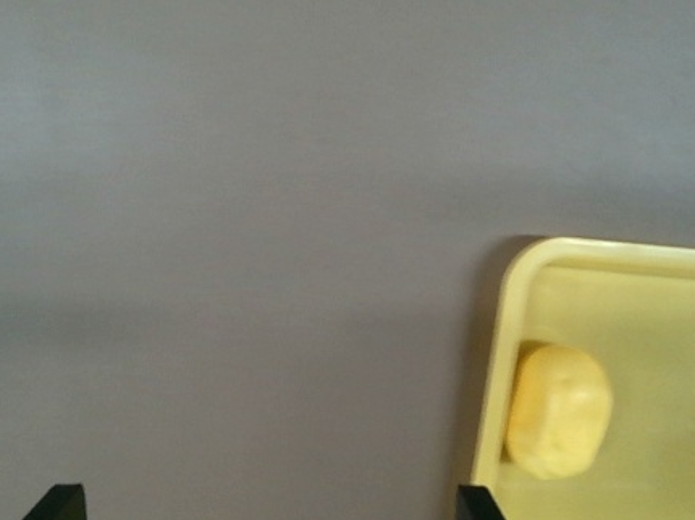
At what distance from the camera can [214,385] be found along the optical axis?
44.1cm

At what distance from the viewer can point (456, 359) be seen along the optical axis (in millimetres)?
443

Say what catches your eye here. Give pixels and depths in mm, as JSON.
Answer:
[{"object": "potato", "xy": [558, 410], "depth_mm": 406}]

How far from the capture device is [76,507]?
0.458 feet

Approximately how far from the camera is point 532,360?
16.72 inches

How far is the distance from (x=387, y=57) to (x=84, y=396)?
12.41 inches

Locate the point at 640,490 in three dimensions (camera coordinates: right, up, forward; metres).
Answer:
(0.216, -0.170, 0.464)

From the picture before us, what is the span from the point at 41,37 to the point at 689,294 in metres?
0.466

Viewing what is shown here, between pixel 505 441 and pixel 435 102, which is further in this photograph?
pixel 505 441

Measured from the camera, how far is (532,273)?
41.4 centimetres

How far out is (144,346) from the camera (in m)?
0.434

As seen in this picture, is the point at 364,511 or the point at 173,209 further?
the point at 364,511

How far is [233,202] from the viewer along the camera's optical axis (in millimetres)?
420

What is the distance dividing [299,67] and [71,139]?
0.159 m

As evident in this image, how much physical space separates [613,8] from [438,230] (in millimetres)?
174

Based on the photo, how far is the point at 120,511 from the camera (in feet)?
1.489

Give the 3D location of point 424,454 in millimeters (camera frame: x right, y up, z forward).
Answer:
(56, -142, 454)
